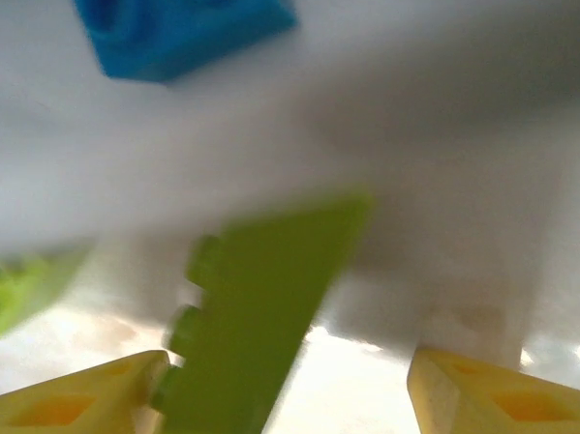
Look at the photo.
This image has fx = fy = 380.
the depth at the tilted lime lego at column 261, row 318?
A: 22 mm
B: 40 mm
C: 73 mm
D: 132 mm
C
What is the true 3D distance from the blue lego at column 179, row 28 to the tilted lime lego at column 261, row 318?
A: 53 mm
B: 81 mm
A
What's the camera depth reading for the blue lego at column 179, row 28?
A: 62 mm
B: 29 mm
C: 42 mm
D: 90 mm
A
